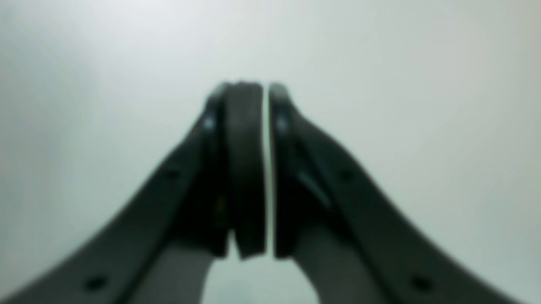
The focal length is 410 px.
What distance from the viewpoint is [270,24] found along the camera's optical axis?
0.205 metres

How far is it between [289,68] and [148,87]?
0.069 metres

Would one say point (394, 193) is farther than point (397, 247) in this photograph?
Yes

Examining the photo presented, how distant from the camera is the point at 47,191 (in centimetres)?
18.3

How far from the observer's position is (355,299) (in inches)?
2.74

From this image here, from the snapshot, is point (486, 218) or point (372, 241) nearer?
point (372, 241)

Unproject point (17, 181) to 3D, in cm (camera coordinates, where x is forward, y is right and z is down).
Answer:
(18.2, -11.3, 1.3)

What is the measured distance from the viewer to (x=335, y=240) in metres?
0.076

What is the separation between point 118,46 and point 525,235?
0.217m

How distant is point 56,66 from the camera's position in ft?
0.625

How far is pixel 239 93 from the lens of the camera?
10.1 centimetres

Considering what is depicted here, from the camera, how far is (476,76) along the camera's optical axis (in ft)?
0.703

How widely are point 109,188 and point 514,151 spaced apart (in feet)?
0.650

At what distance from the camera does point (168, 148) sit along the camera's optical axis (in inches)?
7.53

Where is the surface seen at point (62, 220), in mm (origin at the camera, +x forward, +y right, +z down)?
(182, -92, 30)

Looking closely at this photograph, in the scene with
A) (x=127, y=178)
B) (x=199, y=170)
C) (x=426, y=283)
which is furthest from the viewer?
(x=127, y=178)

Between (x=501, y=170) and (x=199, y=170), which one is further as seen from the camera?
(x=501, y=170)

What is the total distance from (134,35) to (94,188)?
74 millimetres

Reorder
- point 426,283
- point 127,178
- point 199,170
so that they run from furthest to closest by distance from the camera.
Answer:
1. point 127,178
2. point 199,170
3. point 426,283

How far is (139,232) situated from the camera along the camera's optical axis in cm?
6.9

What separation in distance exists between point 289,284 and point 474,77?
140 millimetres

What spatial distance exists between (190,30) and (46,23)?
6.8 cm

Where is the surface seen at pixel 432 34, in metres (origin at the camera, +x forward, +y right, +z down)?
(0.215, 0.084, -0.061)
